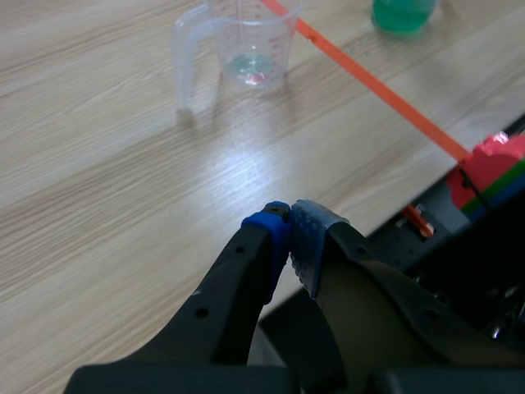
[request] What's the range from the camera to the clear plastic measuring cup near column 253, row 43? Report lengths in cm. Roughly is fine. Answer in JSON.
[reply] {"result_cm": 29}
